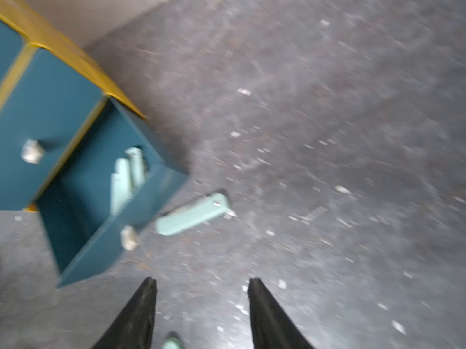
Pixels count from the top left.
The left-right offset of the bottom drawer seen at (84, 230) with respect to the end effector is 0.186 m left.
Distance from the claw tips to the teal drawer seen at (52, 99) is estimated at 0.223 m.
The bottom drawer seen at (84, 230) is at a depth of 0.299 m.
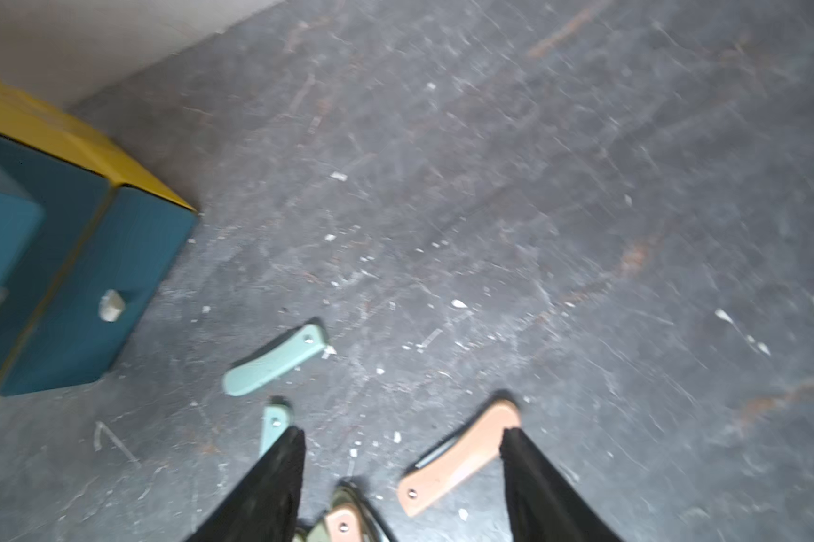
The left-right offset of the drawer seen at (71, 349) with respect to the end effector is 0.288 m left.
The drawer seen at (71, 349) is at a depth of 0.270 m.
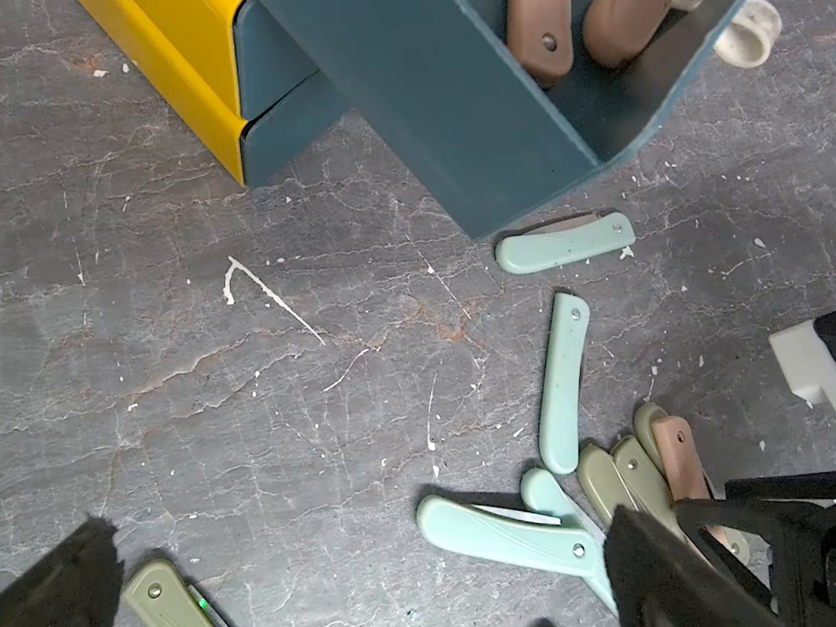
The left-right offset of the drawer seen at (497, 142) with respect to the end effector is 0.029 m right.
The drawer seen at (497, 142) is at a depth of 0.112 m.
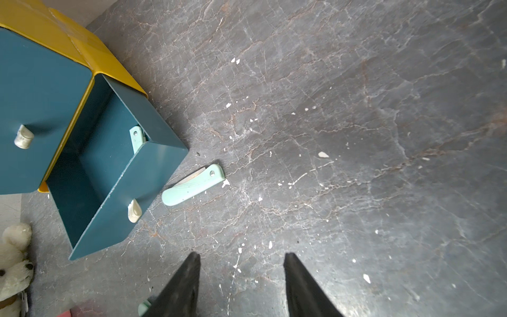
The left-right offset of the mint fruit knife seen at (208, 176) with respect to the end effector is 0.044 m left.
The teal drawer seen at (45, 82) is at a depth of 0.182 m.
